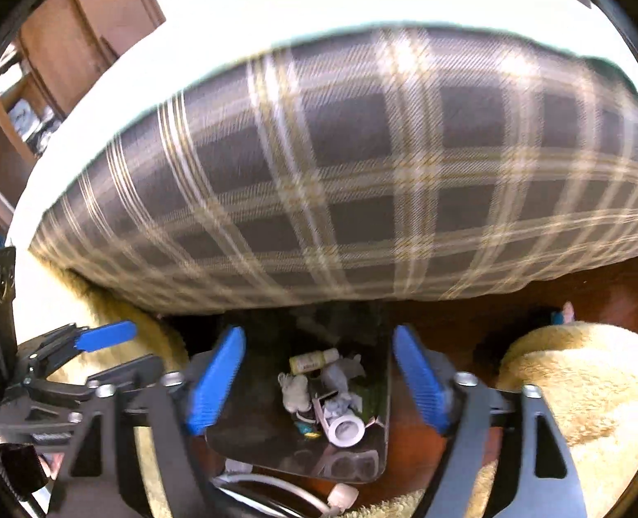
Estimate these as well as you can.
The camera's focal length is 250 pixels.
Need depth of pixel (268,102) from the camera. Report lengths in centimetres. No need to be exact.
5 centimetres
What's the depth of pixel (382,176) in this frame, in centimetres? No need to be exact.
7 centimetres
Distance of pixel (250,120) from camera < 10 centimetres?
Yes
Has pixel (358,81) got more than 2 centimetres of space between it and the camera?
Yes
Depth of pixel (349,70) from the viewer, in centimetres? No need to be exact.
5 centimetres
